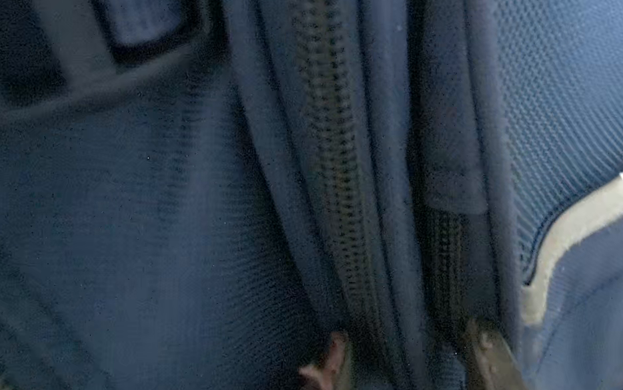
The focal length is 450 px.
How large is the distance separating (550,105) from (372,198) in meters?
0.05

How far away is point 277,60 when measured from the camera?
0.252ft

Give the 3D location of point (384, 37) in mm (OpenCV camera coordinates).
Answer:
(12, -24, 70)

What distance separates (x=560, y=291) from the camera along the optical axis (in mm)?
114

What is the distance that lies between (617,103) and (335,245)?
0.09m

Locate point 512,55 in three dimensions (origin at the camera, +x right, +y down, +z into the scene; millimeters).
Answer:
(41, -27, 83)

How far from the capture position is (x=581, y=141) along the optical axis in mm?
102

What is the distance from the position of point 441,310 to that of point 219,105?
0.06 m

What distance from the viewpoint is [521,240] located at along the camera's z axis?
98 millimetres

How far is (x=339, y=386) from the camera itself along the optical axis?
0.285ft

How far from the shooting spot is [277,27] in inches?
2.85

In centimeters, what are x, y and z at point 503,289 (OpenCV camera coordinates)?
(4.1, 1.9, 9.3)

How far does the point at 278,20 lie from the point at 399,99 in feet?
0.08

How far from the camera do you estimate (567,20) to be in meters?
0.09

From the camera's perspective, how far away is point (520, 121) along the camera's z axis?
0.299 feet

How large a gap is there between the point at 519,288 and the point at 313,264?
0.04 m

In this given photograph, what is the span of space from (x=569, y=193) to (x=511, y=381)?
0.05 m

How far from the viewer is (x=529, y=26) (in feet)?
0.27
